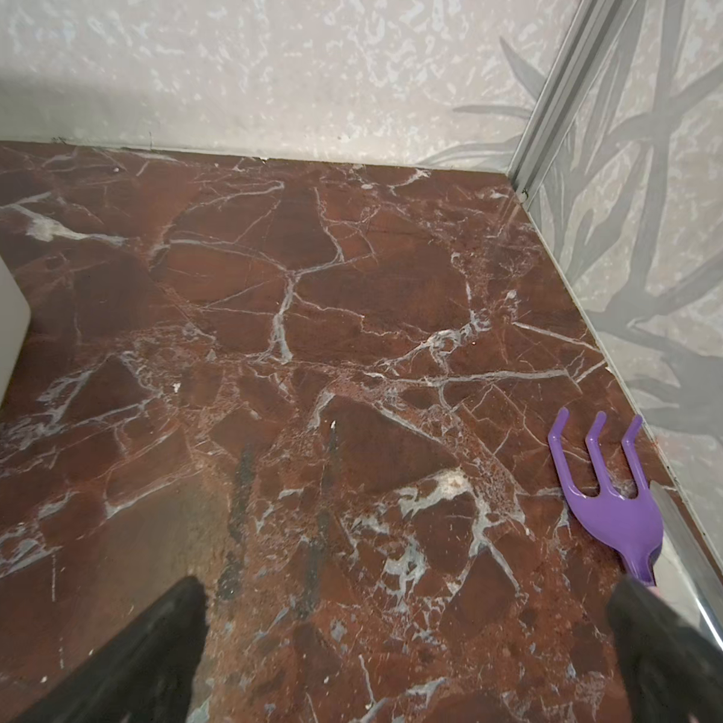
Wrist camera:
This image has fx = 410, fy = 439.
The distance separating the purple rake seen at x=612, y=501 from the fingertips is 24 centimeters.
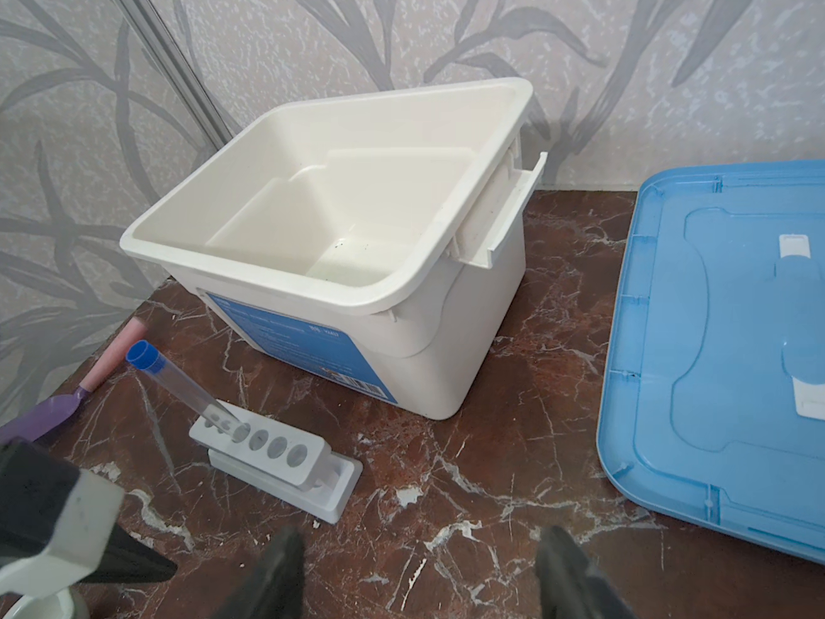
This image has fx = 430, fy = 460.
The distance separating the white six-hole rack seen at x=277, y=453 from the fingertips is 28 centimeters.
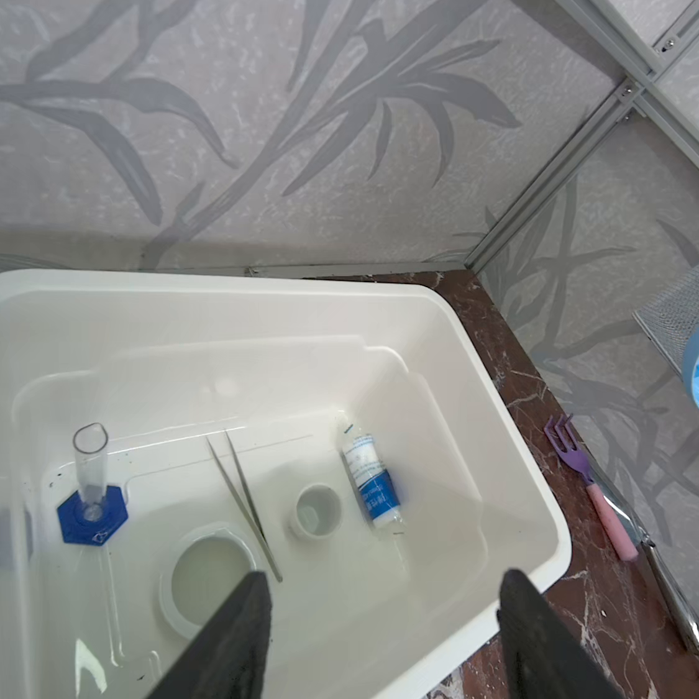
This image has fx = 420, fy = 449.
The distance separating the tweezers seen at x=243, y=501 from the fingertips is 31 centimeters.
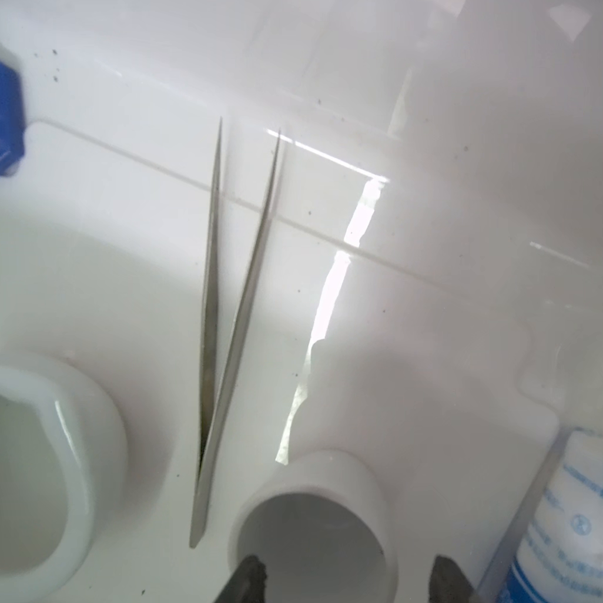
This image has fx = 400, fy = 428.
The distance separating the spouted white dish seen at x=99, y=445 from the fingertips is 8 centimeters.
